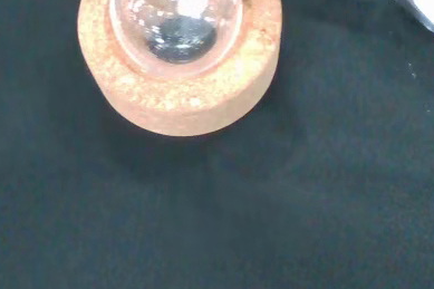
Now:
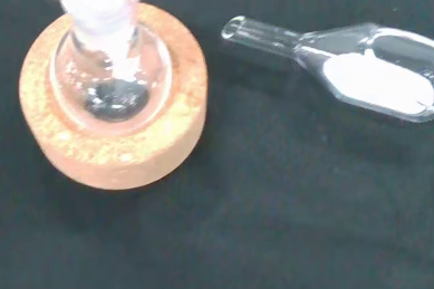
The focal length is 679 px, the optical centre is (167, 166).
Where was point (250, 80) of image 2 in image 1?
[328, 13]
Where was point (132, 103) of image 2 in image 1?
[198, 42]
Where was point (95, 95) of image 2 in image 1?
[158, 34]
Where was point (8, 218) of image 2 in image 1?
[70, 169]
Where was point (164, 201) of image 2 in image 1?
[236, 149]
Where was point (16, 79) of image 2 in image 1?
[73, 19]
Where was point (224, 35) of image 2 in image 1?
out of view
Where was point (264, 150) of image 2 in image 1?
[346, 90]
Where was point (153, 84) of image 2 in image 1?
[222, 21]
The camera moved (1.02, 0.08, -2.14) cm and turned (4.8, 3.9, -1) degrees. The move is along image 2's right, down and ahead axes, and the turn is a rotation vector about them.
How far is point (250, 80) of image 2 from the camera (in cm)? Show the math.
Match in image 1: (328, 13)
Lens distortion: small
Without the rotation = (328, 13) rotated by (-4.8, -3.9, 1) degrees = (280, 76)
Disparity in x = 280 − 250 = 30 px
Pixels from centre = 280 − 167 = 113 px
Depth = (focal length × move right − pixels from centre × move ahead) / disparity = (679 × 1.02 − 113 × (-2.14)) / 30 = (692.58 − (-241.82)) / 30 = 934.4 / 30 = 31.1 cm
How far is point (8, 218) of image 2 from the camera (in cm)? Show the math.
Match in image 1: (70, 169)
Lens distortion: small
Without the rotation = (70, 169) rotated by (-4.8, -3.9, 1) degrees = (21, 224)
Disparity in x = 21 − 8 = 13 px
Pixels from centre = 21 − 167 = -146 px
Depth = (focal length × move right − pixels from centre × move ahead) / disparity = (679 × 1.02 − (-146) × (-2.14)) / 13 = (692.58 − 312.44) / 13 = 380.14 / 13 = 29.2 cm
